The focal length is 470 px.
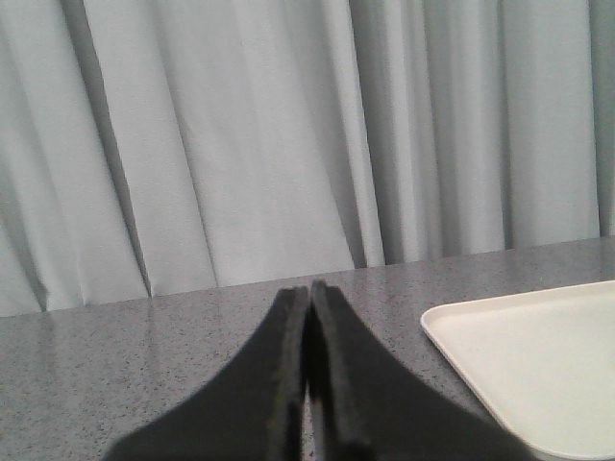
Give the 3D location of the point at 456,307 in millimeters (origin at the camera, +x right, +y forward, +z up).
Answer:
(141, 447, -93)

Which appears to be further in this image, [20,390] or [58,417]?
[20,390]

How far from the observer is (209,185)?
635 mm

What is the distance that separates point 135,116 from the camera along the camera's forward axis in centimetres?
58.4

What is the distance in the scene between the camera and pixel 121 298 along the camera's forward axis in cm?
63.6

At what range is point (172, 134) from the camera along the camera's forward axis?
601mm

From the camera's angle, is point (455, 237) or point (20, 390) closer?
point (20, 390)

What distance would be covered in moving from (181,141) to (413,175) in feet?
1.037

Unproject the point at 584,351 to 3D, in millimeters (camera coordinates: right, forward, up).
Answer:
(208, 358, -108)

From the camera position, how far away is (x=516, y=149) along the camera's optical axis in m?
0.687

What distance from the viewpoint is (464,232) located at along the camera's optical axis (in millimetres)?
681

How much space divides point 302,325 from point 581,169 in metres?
0.677

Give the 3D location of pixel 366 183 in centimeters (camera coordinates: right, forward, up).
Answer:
(8.0, 64.4, 3.5)

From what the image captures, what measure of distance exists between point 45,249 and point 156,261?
5.68 inches

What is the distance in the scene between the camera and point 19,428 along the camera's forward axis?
35.3 centimetres

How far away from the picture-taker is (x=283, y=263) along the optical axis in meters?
0.649

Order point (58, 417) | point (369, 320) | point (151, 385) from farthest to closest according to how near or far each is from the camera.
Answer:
point (369, 320) → point (151, 385) → point (58, 417)

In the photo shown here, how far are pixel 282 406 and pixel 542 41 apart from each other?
0.707 meters

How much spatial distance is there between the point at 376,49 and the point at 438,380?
0.457 metres

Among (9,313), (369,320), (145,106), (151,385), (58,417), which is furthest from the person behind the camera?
(9,313)

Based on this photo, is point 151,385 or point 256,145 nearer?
point 151,385

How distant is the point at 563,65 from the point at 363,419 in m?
0.702

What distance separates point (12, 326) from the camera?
590 millimetres
